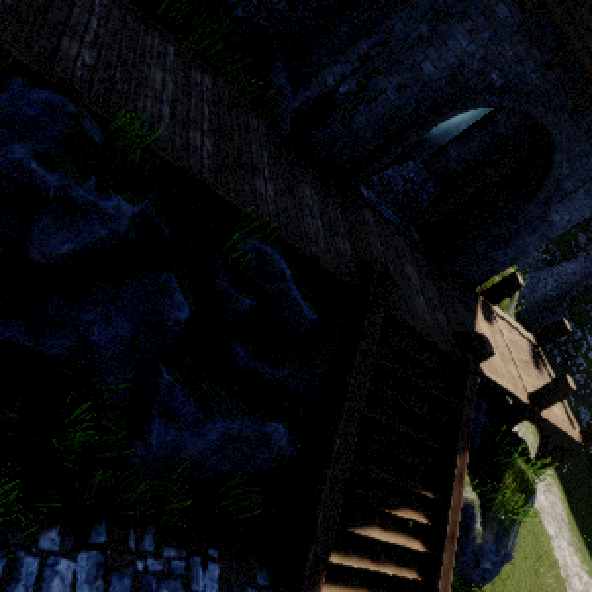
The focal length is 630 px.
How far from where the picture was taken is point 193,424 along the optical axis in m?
7.37

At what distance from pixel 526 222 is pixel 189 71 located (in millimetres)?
7740

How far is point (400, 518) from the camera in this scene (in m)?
10.4

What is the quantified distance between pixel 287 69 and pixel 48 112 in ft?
22.8

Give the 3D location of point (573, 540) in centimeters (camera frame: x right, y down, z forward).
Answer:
(1029, 879, 2333)

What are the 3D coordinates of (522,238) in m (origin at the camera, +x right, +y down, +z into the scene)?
(5.05, -1.29, 13.27)

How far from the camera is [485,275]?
1409cm

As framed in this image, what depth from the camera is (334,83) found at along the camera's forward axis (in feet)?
33.8

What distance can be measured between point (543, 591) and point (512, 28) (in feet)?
54.2

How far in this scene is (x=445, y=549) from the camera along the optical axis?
1062 centimetres

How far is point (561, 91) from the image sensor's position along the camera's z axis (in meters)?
10.4

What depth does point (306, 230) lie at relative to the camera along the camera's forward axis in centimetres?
951

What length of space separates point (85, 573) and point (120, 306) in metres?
2.47

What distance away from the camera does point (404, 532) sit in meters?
10.3

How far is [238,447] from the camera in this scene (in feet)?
26.9

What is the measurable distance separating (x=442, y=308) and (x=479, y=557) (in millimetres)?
4569

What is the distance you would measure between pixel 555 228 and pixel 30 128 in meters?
10.8

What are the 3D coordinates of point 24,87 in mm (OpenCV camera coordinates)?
(-2490, -2009, 6171)
